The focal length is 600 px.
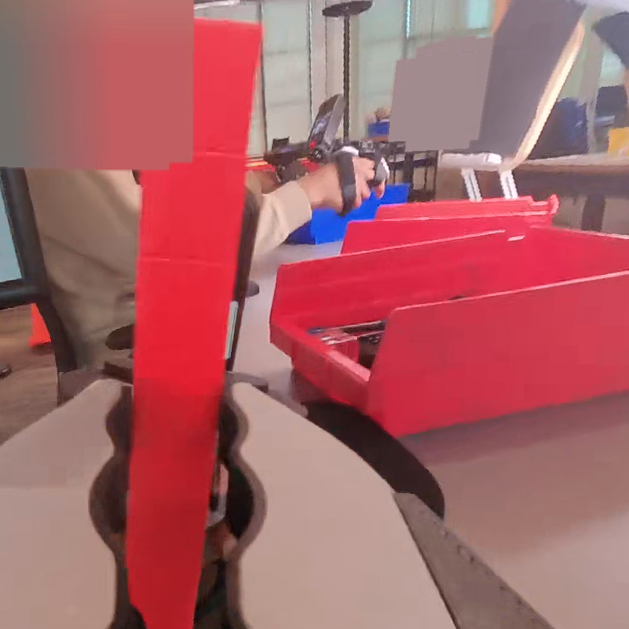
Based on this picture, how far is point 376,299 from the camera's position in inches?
25.88

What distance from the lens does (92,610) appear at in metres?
0.065

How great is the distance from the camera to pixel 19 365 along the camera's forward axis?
298.6 centimetres

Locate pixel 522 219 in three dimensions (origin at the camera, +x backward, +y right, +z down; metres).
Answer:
(-0.955, 0.268, -0.116)

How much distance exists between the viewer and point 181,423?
129mm

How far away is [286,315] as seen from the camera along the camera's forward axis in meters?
0.620

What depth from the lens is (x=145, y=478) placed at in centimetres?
13.1

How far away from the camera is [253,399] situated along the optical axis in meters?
0.118

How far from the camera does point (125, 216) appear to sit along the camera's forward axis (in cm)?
100.1

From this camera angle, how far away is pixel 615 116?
4812 millimetres
